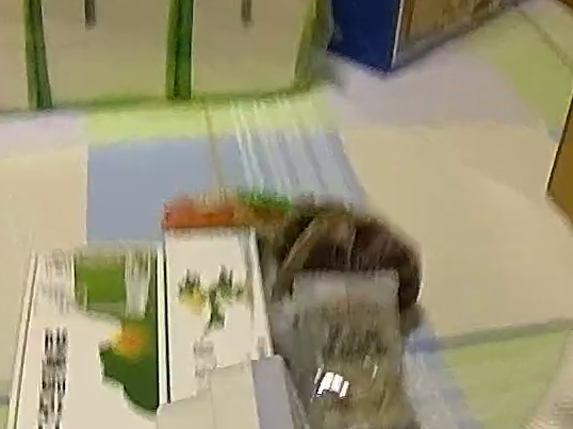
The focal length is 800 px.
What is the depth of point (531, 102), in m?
0.519
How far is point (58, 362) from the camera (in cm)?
27.8
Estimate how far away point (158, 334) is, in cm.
29.3
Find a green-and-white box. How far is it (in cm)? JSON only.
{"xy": [218, 307], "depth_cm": 31.0}
